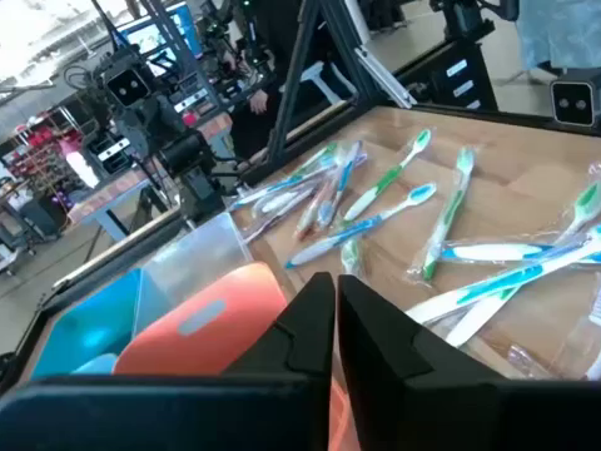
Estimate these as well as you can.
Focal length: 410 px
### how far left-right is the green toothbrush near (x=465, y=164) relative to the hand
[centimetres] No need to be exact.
right: 17 cm

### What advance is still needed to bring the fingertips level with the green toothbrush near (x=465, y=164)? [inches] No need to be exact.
13 in

